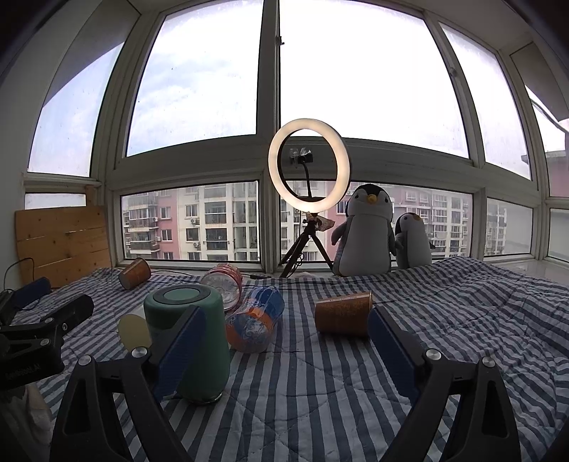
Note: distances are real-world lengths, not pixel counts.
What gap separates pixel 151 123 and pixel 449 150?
1.251m

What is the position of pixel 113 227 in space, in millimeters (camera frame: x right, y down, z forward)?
(-737, -83, 727)

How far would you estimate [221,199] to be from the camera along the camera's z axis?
74.7cm

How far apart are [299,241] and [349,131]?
440 mm

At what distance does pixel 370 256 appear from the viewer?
1.980ft

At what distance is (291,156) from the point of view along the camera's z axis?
615 millimetres

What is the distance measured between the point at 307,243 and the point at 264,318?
0.490 meters

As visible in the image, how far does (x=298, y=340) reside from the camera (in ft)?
1.012

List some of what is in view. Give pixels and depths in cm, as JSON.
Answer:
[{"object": "copper cup", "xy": [343, 313], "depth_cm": 29.4}]

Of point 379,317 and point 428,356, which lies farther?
point 379,317

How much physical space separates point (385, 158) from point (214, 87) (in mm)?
681

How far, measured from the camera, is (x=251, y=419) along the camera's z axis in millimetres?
158

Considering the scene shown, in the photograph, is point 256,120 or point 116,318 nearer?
point 116,318

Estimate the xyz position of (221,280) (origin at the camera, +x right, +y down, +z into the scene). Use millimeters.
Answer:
(-121, 65, 402)

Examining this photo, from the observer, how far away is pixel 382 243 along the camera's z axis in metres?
0.605

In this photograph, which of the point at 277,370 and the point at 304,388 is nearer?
the point at 304,388

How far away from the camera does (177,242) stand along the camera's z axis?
78.3 cm

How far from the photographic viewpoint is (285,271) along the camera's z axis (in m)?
0.605
